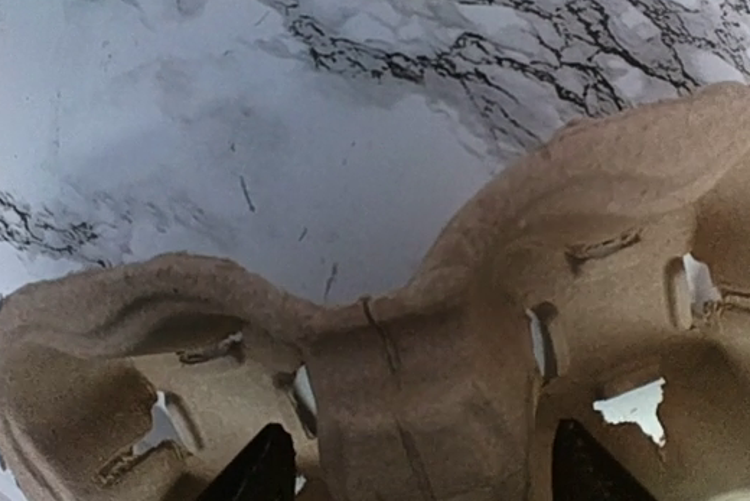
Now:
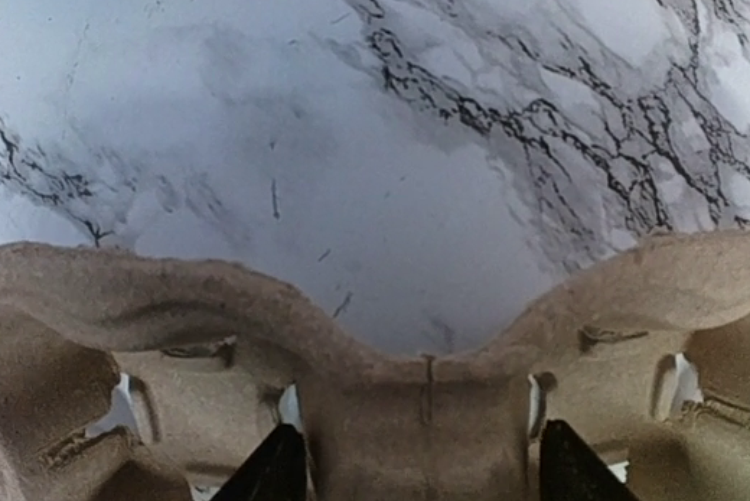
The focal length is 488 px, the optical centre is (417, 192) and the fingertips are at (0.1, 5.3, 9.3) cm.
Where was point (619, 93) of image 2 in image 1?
[544, 4]
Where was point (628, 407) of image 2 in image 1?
[645, 322]
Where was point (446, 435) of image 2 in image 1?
[415, 376]
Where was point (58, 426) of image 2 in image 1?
[104, 447]
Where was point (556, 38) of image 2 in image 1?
out of view
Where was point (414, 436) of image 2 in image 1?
[385, 383]
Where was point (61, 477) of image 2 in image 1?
[117, 494]
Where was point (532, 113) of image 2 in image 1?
[461, 48]
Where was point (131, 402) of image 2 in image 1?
[170, 416]
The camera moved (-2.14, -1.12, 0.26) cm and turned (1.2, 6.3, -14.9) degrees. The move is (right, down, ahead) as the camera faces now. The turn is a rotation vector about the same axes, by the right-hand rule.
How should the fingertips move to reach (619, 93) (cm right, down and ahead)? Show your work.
In image 1: (544, 4)
Lens distortion: large, but it mostly cancels out here
With the camera's turn undone = (544, 4) rotated by (-1.2, -6.3, 14.9) degrees = (529, 51)
Shift in x = 529 - 619 = -90 px
Pixels from centre = 529 - 417 = 112 px
Depth = (focal length * move right - pixels from centre * move ahead) / shift = (488 * (-2.14) - 112 * 0.26) / (-90) = (-1044.32 - 29.12) / (-90) = -1073.44 / (-90) = 11.9 cm
Right of the camera: about 5.3 cm
Down from the camera: about -2.6 cm
From the fingertips = (right, down, depth) - fingertips = (5.3, -2.6, 11.9) - (0.1, 5.3, 9.3) = (5.2, -7.9, 2.6) cm
Would the fingertips close on that exact spot? no
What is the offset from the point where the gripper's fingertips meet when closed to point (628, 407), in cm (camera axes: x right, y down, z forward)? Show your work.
In image 1: (645, 322)
Lens distortion: too large to triangulate
Depth by eye: about 10.1 cm
Right of the camera: about 5.0 cm
Down from the camera: about 5.1 cm
From the fingertips = (right, down, depth) - fingertips = (5.0, 5.1, 10.1) - (0.1, 5.3, 9.3) = (4.9, -0.2, 0.8) cm
Would the fingertips close on that exact spot? maybe
